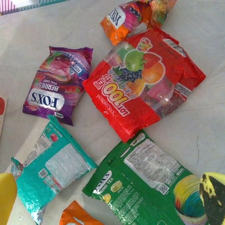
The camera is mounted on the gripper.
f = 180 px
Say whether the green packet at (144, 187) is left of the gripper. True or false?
False
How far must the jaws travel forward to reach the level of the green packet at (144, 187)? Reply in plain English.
For the fingertips to be even with the green packet at (144, 187), the arm must advance 11.4cm.
